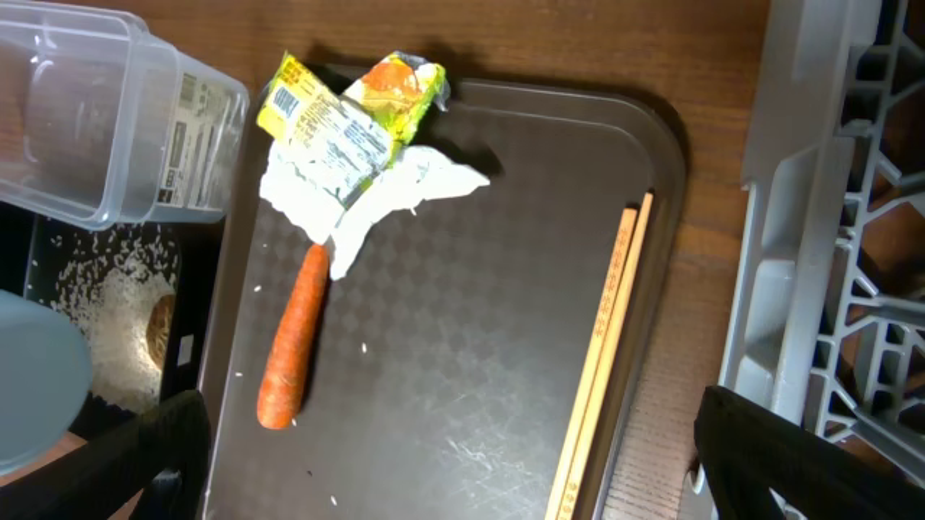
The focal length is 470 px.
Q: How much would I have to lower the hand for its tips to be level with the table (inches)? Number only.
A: 7.4
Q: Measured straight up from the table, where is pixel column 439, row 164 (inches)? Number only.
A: 0.8
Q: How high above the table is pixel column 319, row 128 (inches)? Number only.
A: 1.3
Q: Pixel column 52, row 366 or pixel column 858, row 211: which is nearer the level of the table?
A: pixel column 858, row 211
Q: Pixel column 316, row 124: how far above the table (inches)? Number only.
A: 1.3
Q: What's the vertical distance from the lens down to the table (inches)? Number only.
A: 10.9
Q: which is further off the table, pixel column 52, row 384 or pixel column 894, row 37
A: pixel column 52, row 384
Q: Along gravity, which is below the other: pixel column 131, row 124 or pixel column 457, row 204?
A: pixel column 457, row 204
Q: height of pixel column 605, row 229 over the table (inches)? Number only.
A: 0.0
